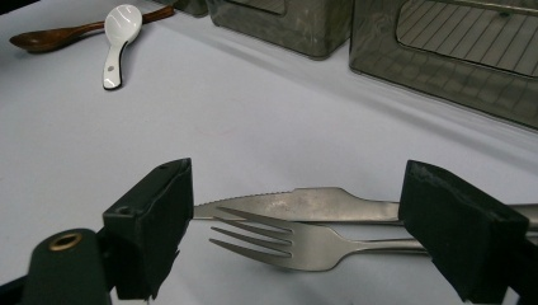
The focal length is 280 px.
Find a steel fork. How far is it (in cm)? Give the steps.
Location: (311, 248)
Edges: (314, 270), (321, 226)
Apparent size = sqrt((321 - 314)**2 + (270 - 226)**2) = 45 px
True size ~ 2.1 cm
Depth = focal length * true size / apparent size = 280 * 2.1 / 45 = 13.1 cm
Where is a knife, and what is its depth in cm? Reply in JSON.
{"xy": [316, 205], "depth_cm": 14.7}
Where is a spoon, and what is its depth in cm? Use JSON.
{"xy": [47, 41], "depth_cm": 31.0}
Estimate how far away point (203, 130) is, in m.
0.198
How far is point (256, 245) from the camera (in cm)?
13.8
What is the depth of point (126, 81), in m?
0.255
